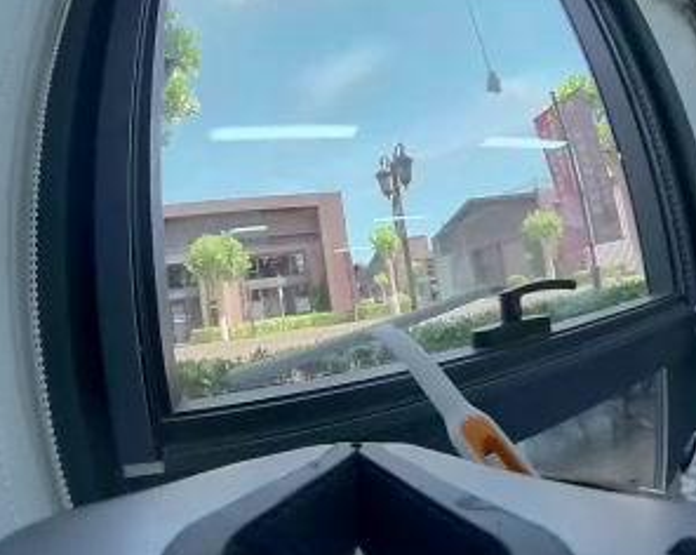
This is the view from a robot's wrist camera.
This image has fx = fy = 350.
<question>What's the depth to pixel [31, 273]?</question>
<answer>20.2 centimeters</answer>
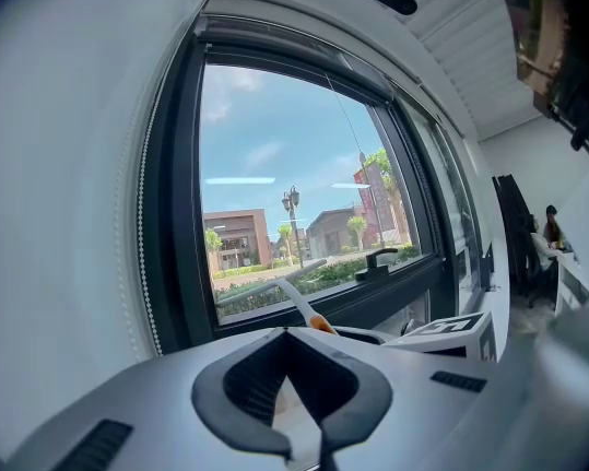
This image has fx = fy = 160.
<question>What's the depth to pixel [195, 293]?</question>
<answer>19.3 centimeters</answer>
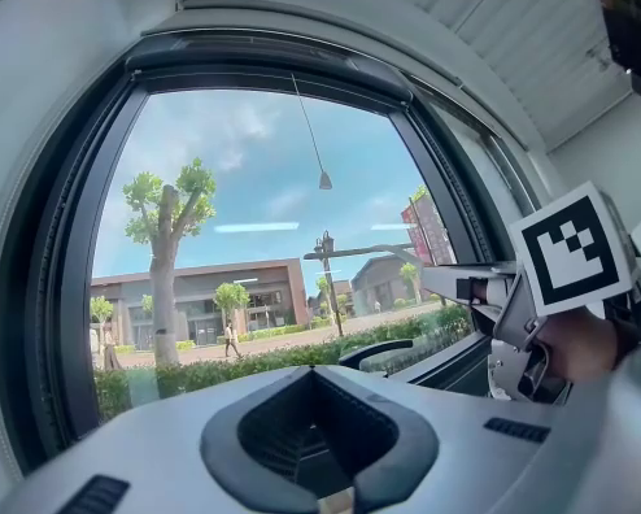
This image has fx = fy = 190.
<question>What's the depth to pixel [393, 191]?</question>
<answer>48.9 centimeters</answer>
